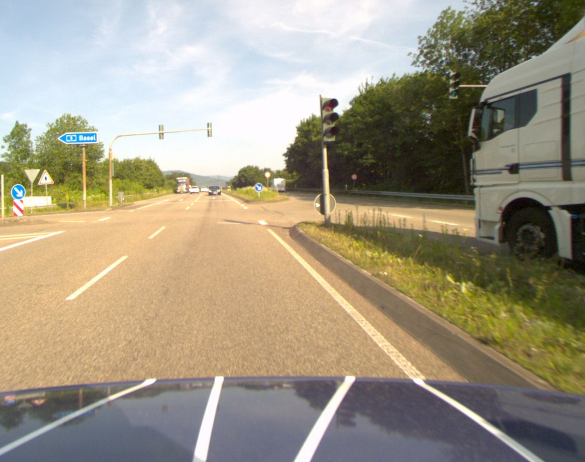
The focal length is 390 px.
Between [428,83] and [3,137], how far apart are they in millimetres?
40512

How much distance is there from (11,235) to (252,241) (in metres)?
10.0

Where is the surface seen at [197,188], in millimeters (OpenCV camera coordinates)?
(-19823, -8572, 75380)

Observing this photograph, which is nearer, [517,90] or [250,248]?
[517,90]

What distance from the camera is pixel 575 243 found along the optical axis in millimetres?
6577

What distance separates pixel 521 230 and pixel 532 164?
114 cm

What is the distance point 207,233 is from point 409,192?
3159 centimetres

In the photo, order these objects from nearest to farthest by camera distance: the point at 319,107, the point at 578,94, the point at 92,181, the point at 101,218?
the point at 578,94
the point at 319,107
the point at 101,218
the point at 92,181

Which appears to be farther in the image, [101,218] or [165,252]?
[101,218]

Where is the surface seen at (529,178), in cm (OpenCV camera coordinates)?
(374, -92, 719)

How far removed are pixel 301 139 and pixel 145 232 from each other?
2388 inches

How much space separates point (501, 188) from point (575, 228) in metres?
1.52

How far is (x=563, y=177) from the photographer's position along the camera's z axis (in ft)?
21.7

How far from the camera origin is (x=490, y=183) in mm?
8039

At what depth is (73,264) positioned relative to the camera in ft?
26.0

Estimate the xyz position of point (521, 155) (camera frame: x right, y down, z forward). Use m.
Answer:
(3.70, -1.33, 7.27)

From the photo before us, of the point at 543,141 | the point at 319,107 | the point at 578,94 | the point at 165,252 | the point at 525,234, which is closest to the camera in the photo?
the point at 578,94

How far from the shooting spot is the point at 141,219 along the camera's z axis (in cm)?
1810

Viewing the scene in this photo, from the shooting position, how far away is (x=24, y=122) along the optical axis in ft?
114

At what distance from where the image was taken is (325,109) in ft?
33.1

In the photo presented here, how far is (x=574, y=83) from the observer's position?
20.7 feet

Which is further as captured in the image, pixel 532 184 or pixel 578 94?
pixel 532 184

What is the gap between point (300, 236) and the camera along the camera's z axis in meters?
10.5
